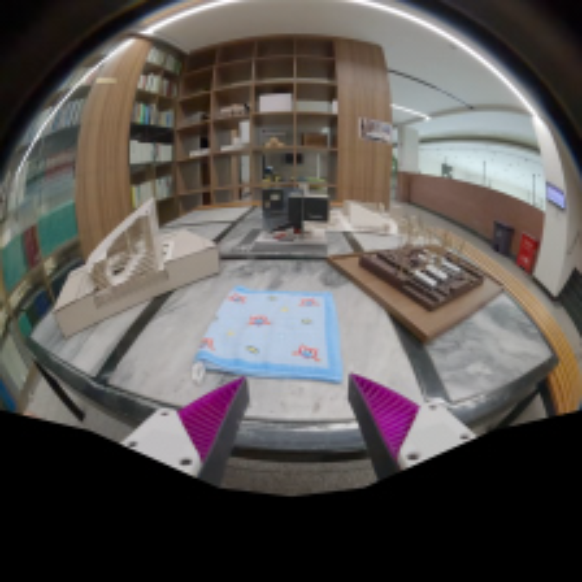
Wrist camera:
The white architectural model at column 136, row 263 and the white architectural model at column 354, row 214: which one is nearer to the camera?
The white architectural model at column 136, row 263.
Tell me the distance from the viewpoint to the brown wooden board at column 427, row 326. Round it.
43 cm.
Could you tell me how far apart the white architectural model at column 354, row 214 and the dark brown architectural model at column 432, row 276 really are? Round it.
77 cm.
